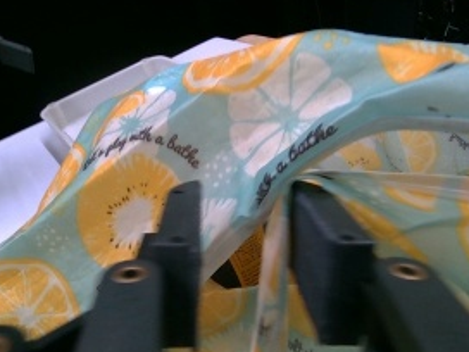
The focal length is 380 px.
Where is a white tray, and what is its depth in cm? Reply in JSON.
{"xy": [64, 113], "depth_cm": 55.2}
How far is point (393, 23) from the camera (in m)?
1.510
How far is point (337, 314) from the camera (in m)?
0.079
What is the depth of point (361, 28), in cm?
157.7
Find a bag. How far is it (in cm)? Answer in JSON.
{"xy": [459, 118], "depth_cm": 9.0}
